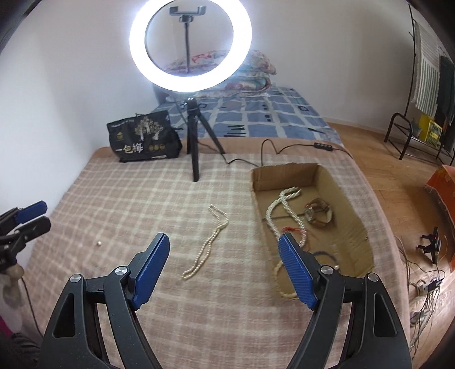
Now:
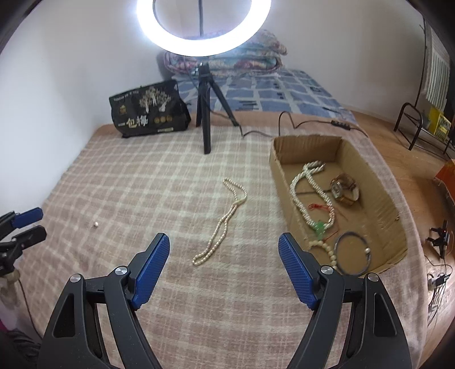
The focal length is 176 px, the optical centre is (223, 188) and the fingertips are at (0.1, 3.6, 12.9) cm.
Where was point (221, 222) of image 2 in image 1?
[205, 244]
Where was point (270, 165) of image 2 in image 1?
[250, 192]
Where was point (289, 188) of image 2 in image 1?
[265, 214]
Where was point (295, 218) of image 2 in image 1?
[268, 240]
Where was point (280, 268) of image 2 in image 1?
[255, 282]
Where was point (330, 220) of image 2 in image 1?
[302, 241]
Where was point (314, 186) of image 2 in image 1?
[288, 210]
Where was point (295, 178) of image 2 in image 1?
[272, 204]
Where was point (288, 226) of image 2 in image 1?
[263, 247]
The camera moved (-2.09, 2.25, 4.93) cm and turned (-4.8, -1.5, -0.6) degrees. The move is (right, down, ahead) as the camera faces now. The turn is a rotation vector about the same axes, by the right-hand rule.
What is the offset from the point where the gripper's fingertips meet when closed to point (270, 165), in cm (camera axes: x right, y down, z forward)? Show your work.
In image 1: (250, 192)
Lens distortion: too large to triangulate
Estimated depth ≈ 32.1 cm
Right of the camera ≈ 8.8 cm
Down from the camera ≈ -4.5 cm
Offset = (right, down, depth) - fingertips = (8.8, -4.5, 32.1) - (0.1, 3.6, 12.9) = (8.7, -8.1, 19.2) cm
Between the fingers? no
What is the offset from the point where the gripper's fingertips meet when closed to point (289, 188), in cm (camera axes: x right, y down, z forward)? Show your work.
In image 1: (265, 214)
Lens distortion: too large to triangulate
Estimated depth ≈ 27.9 cm
Right of the camera ≈ 11.1 cm
Down from the camera ≈ 0.0 cm
Offset = (right, down, depth) - fingertips = (11.1, 0.0, 27.9) - (0.1, 3.6, 12.9) = (11.0, -3.6, 15.0) cm
Between the fingers? no
